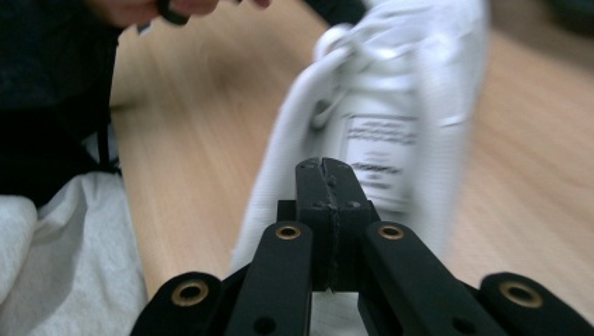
Between point column 332, row 268 and point column 489, row 73, which is at greater depth? point column 489, row 73
Between point column 53, row 262 and point column 192, row 65, which is at greater depth? point column 192, row 65
Between point column 149, row 52 and point column 287, row 77, which is at greater depth? point column 149, row 52
What's the depth to point column 373, row 310? about 68 millimeters
Distance from point column 373, row 310 to point column 287, row 77? about 233 millimeters
